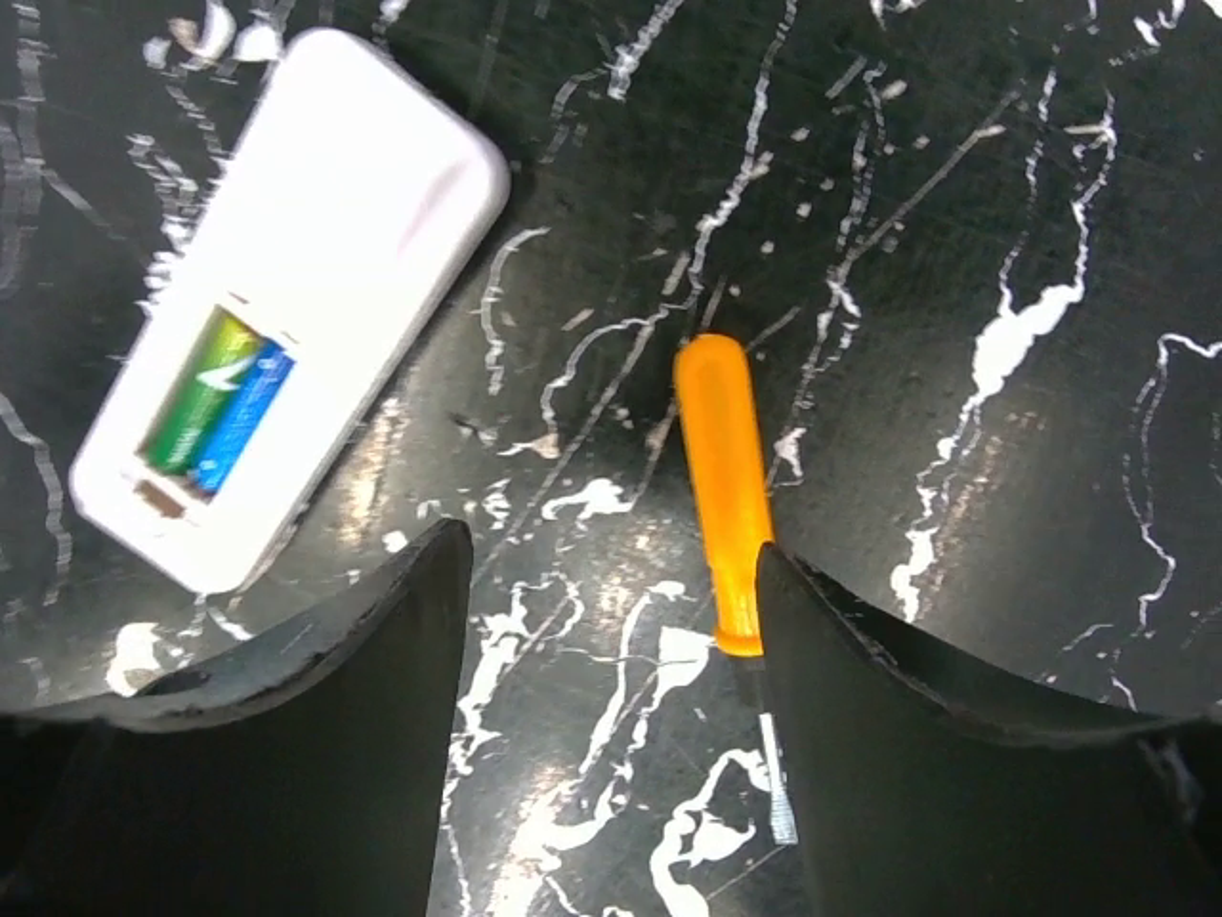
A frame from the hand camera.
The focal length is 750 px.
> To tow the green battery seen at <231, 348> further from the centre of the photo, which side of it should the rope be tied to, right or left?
Left
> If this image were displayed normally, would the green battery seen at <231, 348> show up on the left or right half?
Left
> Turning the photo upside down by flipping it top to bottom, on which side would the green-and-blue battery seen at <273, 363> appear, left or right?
Left
